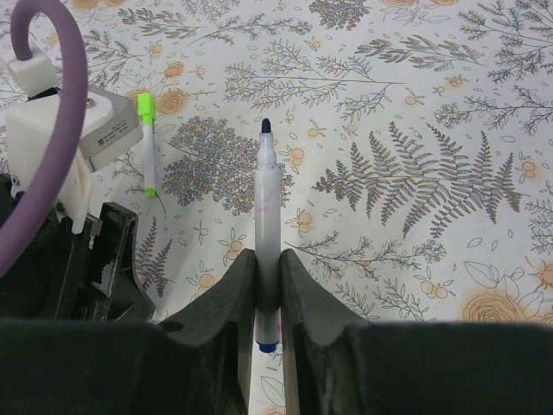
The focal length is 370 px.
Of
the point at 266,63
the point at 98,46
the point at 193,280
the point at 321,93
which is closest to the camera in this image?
the point at 193,280

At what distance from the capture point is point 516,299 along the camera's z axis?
0.263 metres

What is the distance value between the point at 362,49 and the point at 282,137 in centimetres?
11.6

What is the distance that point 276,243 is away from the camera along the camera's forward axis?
132 millimetres

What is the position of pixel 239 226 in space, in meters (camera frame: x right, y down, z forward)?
(-0.031, 0.016, 0.315)

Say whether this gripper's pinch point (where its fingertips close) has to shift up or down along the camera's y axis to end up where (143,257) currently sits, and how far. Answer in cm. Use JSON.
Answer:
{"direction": "down", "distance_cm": 2.3}

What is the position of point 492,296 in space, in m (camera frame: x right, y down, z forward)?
(0.154, 0.063, 0.266)

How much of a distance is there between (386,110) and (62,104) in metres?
0.278

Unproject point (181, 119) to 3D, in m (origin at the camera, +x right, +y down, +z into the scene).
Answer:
(-0.092, -0.085, 0.361)

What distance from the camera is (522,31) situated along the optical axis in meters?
0.332

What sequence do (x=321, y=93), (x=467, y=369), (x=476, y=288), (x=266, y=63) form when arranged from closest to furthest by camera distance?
(x=467, y=369)
(x=476, y=288)
(x=321, y=93)
(x=266, y=63)

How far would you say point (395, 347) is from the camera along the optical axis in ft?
0.107

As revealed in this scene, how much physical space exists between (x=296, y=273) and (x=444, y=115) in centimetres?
26.4

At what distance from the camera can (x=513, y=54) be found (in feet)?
1.067

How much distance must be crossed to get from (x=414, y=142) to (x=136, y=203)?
0.249 meters

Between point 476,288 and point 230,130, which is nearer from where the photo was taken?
point 476,288

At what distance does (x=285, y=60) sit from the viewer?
36.4cm

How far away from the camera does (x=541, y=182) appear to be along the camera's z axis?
0.939 feet

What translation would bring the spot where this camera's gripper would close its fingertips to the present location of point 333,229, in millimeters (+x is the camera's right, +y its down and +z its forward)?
(49, -2, 152)

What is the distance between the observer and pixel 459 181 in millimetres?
297

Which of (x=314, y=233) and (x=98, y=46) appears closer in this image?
(x=314, y=233)

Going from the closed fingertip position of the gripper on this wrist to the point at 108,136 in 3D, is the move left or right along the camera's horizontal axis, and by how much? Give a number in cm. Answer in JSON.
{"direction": "left", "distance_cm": 8.4}

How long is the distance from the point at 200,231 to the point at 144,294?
70mm

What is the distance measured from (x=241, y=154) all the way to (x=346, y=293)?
0.494 ft

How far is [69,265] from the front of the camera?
0.627ft

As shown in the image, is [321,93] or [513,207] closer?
[513,207]

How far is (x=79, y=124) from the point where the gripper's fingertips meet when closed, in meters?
0.081
